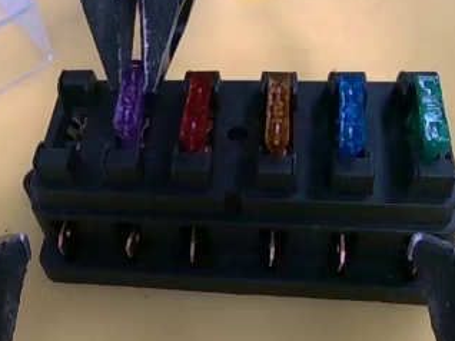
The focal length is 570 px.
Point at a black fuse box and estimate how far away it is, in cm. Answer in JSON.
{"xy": [232, 217], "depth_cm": 12.6}
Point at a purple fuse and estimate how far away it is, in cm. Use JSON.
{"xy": [130, 102], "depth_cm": 12.5}
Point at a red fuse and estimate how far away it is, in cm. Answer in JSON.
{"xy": [198, 109], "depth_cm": 12.7}
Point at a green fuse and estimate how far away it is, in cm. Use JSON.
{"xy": [429, 129], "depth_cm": 11.9}
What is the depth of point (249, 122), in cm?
13.1
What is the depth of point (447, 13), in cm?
18.7
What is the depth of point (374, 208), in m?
0.12
